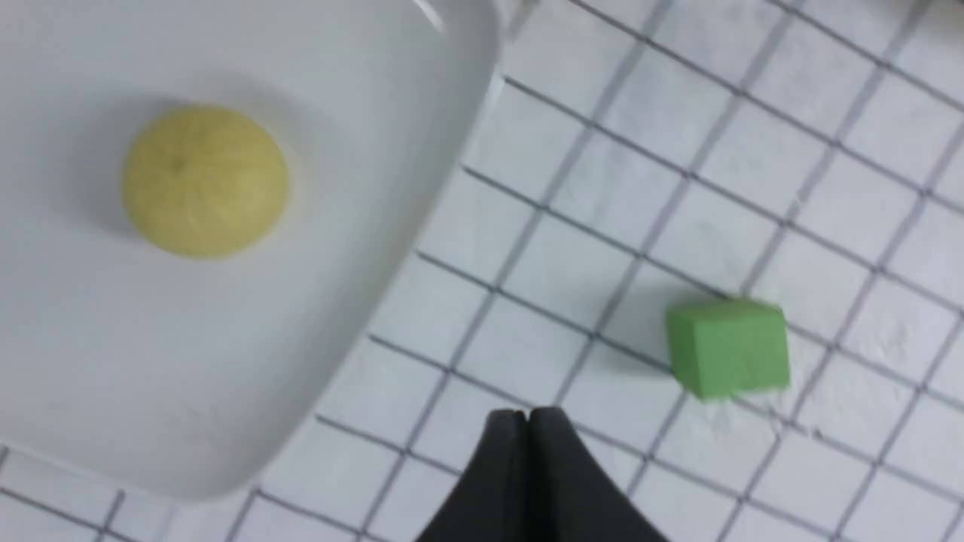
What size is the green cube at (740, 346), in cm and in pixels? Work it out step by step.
Real size ≈ 4.5 cm
Opposite edges: (671, 354), (786, 342)
Apparent size = √((786 - 671)² + (354 - 342)²) = 116 px
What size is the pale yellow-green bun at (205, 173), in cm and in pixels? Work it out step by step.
Real size ≈ 5.2 cm
Opposite edges: (205, 106), (205, 257)
Apparent size = 257 - 106 = 151 px
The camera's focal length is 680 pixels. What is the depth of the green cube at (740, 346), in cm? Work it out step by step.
Depth = focal length · real size / apparent size = 680 · 4.5 / 116 = 26.4 cm
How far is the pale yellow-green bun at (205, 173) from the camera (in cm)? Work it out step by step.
Depth = focal length · real size / apparent size = 680 · 5.2 / 151 = 23.4 cm
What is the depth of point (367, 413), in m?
0.284
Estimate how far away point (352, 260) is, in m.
0.272
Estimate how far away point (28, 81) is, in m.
0.258
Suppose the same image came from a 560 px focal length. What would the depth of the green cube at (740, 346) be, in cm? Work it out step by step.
Depth = focal length · real size / apparent size = 560 · 4.5 / 116 = 21.7 cm
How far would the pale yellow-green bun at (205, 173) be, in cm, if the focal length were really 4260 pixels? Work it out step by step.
Depth = focal length · real size / apparent size = 4260 · 5.2 / 151 = 146.7 cm
